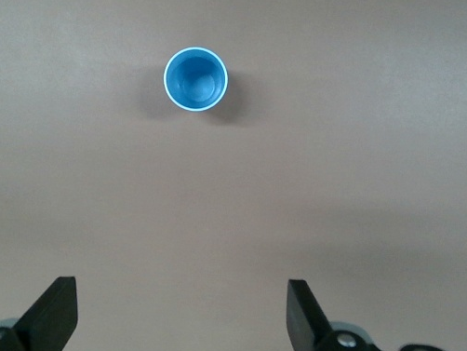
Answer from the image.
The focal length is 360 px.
How far in the gripper's pointing direction does the light-blue cup lie beyond the fingertips?
Answer: approximately 40.0 cm
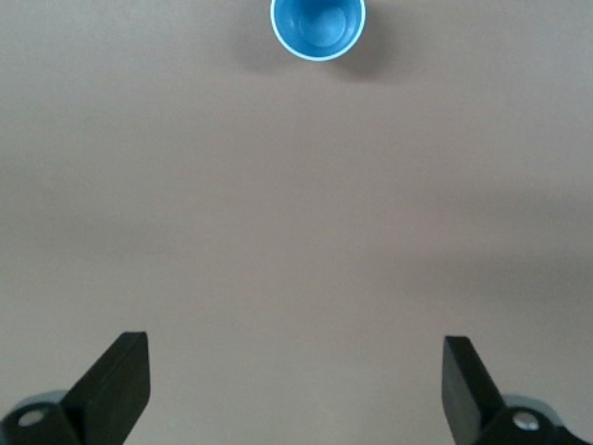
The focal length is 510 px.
How far in the gripper's pointing direction does the light-blue cup lie beyond the fingertips?
Answer: approximately 37.4 cm
